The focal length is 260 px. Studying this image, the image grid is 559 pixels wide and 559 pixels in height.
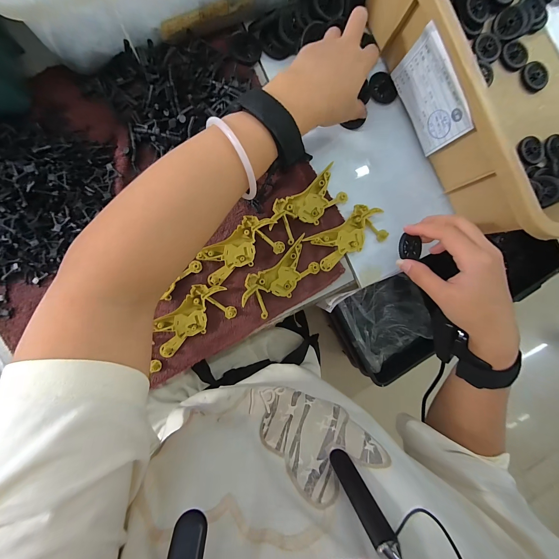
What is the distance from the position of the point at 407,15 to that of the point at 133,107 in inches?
11.85

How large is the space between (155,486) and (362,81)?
392 millimetres

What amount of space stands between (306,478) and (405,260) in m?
0.228

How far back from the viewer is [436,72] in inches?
10.63

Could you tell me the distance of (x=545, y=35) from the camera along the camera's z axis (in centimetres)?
36.4

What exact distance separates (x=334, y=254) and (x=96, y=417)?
266mm

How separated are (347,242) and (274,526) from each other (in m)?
0.269

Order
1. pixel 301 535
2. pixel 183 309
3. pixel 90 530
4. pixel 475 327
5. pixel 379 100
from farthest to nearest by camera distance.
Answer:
pixel 379 100, pixel 183 309, pixel 475 327, pixel 301 535, pixel 90 530

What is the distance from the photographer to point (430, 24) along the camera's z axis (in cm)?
24.8

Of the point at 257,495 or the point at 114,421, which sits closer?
the point at 114,421

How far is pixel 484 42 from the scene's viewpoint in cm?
34.4

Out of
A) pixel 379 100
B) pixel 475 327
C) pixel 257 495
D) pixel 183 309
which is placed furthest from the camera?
pixel 379 100

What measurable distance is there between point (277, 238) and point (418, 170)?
20.8cm

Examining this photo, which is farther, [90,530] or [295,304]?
[295,304]

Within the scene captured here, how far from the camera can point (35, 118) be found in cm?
27.3

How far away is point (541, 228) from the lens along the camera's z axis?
0.253m

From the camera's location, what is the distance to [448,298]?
0.256 metres

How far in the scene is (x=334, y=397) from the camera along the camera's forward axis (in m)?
0.322

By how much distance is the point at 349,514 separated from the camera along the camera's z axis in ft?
0.620

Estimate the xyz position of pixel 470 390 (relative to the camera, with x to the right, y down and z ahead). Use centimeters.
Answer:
(21.6, 12.6, 29.8)

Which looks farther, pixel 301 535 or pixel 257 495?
pixel 257 495

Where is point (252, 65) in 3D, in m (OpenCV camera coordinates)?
(-0.032, -0.257, 0.316)

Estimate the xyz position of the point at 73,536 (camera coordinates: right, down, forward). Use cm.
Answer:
(-9.2, 11.5, 11.8)
